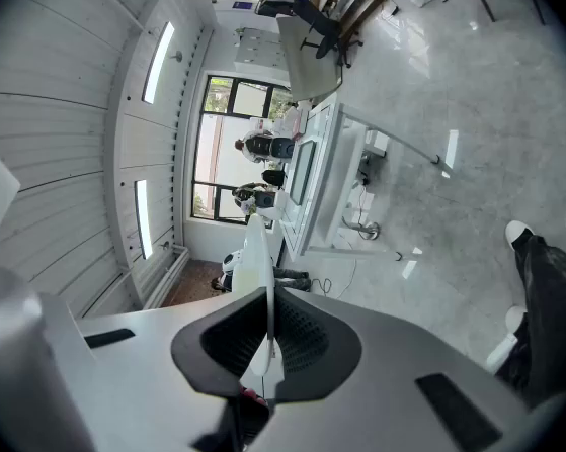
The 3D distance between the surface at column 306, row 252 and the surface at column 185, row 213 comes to 369.7 centimeters.
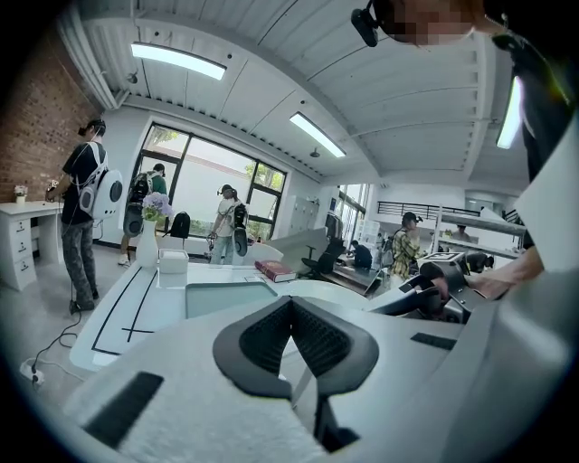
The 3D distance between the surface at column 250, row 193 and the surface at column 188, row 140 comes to 190.3 centimeters.
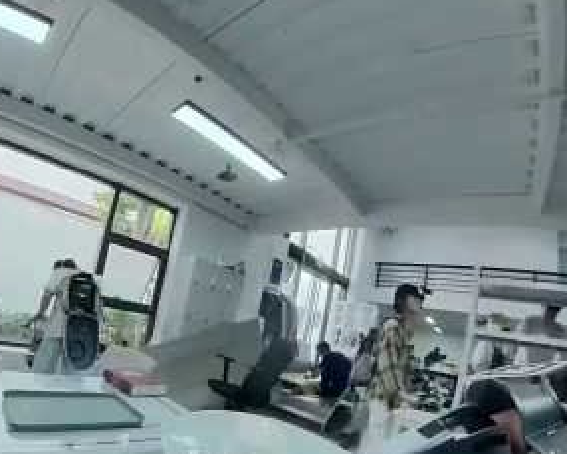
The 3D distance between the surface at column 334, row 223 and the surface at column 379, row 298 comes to 510.1 centimeters.
